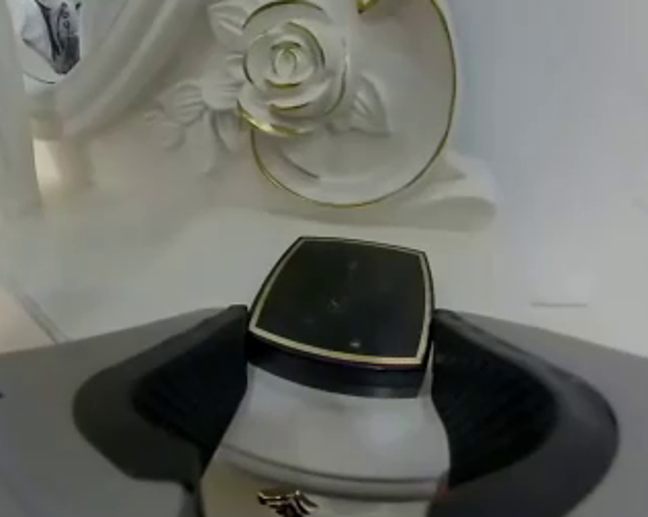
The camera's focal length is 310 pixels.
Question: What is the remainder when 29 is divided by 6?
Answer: The remainder when 29 is divided by 6 is 5.

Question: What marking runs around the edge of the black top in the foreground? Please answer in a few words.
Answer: A thin gold-coloured border

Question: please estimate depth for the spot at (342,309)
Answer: Roughly 11.1 cm

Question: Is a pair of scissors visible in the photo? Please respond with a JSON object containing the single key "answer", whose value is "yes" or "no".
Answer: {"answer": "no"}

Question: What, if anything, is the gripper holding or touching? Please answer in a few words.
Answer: A pale container with a black top

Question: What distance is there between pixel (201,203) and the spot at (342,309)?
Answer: Roughly 14.5 cm

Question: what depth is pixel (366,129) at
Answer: Roughly 14.3 cm

